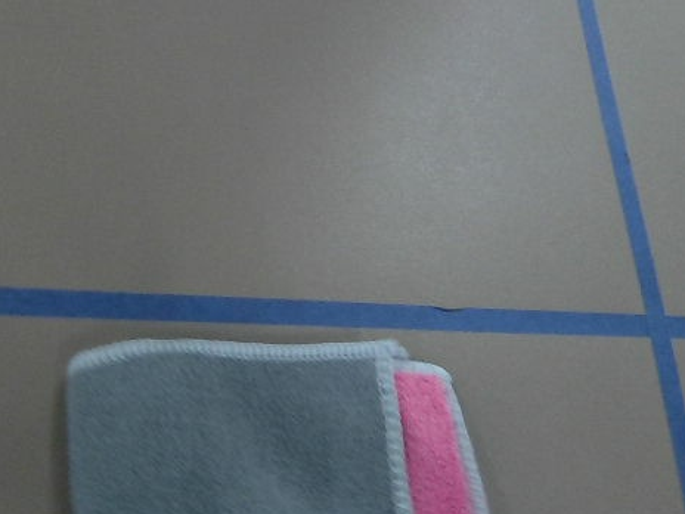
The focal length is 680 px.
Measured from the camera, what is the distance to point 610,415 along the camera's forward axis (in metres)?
0.28

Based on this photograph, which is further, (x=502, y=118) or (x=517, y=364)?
(x=502, y=118)

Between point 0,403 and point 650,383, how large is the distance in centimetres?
25.0

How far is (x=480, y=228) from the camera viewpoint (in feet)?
0.98

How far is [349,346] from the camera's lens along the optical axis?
0.26m

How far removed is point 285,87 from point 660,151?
0.605 feet

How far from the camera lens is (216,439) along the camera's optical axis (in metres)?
0.24

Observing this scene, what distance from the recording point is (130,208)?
27.0 cm

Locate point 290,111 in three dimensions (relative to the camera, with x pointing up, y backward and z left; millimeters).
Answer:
(64, -300, 23)

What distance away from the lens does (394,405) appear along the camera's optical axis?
25.4 centimetres

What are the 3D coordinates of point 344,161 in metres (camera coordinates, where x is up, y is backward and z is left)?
(0.041, -0.297, -0.001)

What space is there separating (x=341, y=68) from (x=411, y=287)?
10.8 centimetres

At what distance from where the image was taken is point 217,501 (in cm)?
23.3

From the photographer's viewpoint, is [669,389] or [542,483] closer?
[542,483]

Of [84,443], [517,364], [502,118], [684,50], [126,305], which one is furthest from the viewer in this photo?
[684,50]

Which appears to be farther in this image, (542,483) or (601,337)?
(601,337)

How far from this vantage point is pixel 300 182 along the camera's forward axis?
289 millimetres

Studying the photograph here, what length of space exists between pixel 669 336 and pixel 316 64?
19.7 cm

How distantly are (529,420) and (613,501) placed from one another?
0.142 ft

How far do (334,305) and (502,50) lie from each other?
0.16 metres

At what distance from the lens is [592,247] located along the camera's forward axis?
1.002ft

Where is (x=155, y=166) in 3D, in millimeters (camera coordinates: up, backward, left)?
(37, -279, 76)

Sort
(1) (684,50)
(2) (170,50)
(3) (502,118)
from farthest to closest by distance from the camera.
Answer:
(1) (684,50), (3) (502,118), (2) (170,50)
